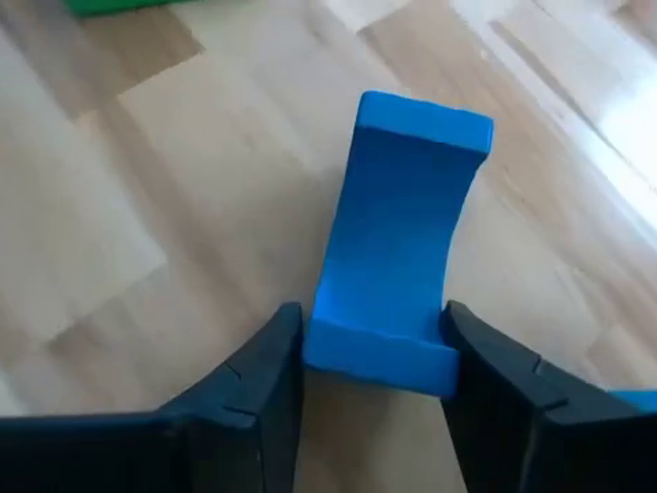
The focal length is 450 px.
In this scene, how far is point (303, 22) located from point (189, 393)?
0.115 metres

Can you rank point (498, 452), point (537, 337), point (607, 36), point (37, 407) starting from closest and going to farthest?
1. point (498, 452)
2. point (37, 407)
3. point (537, 337)
4. point (607, 36)

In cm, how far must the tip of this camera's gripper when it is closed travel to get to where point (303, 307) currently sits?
1.8

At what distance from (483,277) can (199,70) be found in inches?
3.83

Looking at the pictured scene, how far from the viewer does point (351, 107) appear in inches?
5.10

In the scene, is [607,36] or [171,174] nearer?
[171,174]

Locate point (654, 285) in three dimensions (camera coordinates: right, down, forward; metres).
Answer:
(0.095, 0.011, 0.128)

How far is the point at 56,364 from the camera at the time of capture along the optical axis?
98 mm

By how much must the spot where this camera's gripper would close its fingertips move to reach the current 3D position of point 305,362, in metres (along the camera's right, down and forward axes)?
(-0.016, 0.004, -0.021)

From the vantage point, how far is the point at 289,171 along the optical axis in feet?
0.396

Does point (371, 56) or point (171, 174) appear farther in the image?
point (371, 56)

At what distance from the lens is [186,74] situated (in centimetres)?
12.5

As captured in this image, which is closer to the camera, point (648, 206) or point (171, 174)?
point (171, 174)

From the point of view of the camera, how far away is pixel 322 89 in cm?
13.0

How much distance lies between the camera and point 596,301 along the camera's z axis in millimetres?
123

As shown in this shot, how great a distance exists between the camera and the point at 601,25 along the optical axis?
15.5cm

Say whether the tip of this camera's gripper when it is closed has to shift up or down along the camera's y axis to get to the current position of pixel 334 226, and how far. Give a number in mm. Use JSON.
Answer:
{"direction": "up", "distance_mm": 24}

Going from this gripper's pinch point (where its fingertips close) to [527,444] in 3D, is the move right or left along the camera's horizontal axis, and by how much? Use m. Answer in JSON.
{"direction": "right", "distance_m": 0.017}

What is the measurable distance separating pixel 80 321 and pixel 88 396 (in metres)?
0.017

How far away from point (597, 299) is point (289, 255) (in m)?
0.087

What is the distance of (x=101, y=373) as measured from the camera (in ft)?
0.325

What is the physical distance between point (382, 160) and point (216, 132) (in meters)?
0.047

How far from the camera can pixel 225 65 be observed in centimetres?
12.7

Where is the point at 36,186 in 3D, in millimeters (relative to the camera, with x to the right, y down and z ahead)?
(-71, -15, 109)

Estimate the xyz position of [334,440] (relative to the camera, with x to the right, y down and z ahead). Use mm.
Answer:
(1, 45, 103)

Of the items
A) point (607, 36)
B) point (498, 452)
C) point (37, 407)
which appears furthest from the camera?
point (607, 36)

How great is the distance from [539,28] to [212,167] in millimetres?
120
